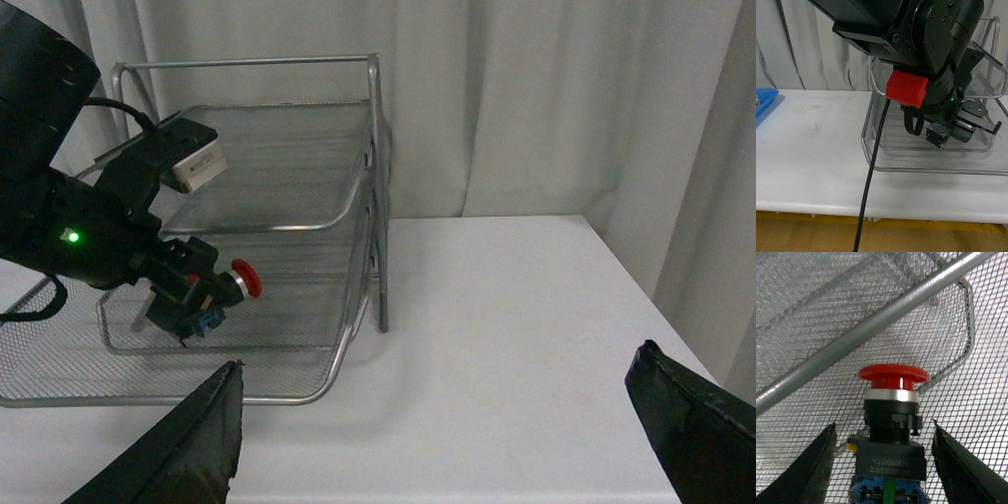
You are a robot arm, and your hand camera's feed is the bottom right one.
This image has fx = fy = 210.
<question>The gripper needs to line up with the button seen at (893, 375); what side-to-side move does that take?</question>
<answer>Just about 5 millimeters right.</answer>
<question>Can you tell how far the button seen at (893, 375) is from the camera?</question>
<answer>Depth: 90 millimeters.</answer>
